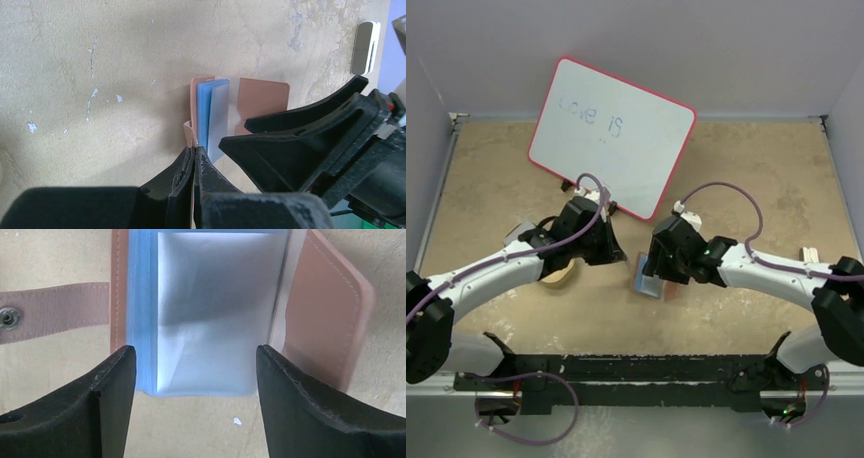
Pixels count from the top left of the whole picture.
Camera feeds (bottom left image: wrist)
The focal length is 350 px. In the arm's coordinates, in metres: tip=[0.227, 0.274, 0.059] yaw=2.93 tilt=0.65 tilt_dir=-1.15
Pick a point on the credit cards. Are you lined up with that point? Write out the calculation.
Credit cards: pixel (213, 303)
Where the gripper would land if lowered vertically: (213, 333)
Gap right in the picture ≈ 0.000 m
Gap up in the picture ≈ 0.015 m
Picture right, in the arm's axes = (cos(yaw), sin(yaw)) = (cos(2.93), sin(2.93)) = (-0.978, 0.210)
Picture up, in the arm's axes = (-sin(yaw), cos(yaw)) = (-0.210, -0.978)
Move = gap right * picture right + gap up * picture up = 0.000 * (-0.978, 0.210) + 0.015 * (-0.210, -0.978) = (-0.003, -0.015) m
New position = tip + move = (0.227, 0.274) + (-0.003, -0.015) = (0.224, 0.259) m
Length of the move = sqrt((-0.003)^2 + (-0.015)^2) = 0.015 m
Lined up (within 0.02 m)? 0.015 < 0.02, so yes
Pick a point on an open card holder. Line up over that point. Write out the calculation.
Open card holder: pixel (326, 311)
Where the gripper would land if lowered vertically: (213, 333)
Gap right in the picture ≈ 0.049 m
Gap up in the picture ≈ 0.024 m
Picture right, in the arm's axes = (cos(yaw), sin(yaw)) = (cos(2.93), sin(2.93)) = (-0.978, 0.210)
Picture up, in the arm's axes = (-sin(yaw), cos(yaw)) = (-0.210, -0.978)
Move = gap right * picture right + gap up * picture up = 0.049 * (-0.978, 0.210) + 0.024 * (-0.210, -0.978) = (-0.053, -0.013) m
New position = tip + move = (0.227, 0.274) + (-0.053, -0.013) = (0.174, 0.261) m
Length of the move = sqrt((-0.053)^2 + (-0.013)^2) = 0.055 m
Lined up to begin with (within 0.02 m)? 0.055 >= 0.02, so no
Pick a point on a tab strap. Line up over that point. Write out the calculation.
Tab strap: pixel (61, 311)
Where the gripper would land if lowered vertically: (213, 333)
Gap right in the picture ≈ -0.057 m
Gap up in the picture ≈ 0.015 m
Picture right, in the arm's axes = (cos(yaw), sin(yaw)) = (cos(2.93), sin(2.93)) = (-0.978, 0.210)
Picture up, in the arm's axes = (-sin(yaw), cos(yaw)) = (-0.210, -0.978)
Move = gap right * picture right + gap up * picture up = -0.057 * (-0.978, 0.210) + 0.015 * (-0.210, -0.978) = (0.053, -0.027) m
New position = tip + move = (0.227, 0.274) + (0.053, -0.027) = (0.280, 0.247) m
Length of the move = sqrt(0.053^2 + (-0.027)^2) = 0.059 m
Lined up to begin with (within 0.02 m)? 0.059 >= 0.02, so no
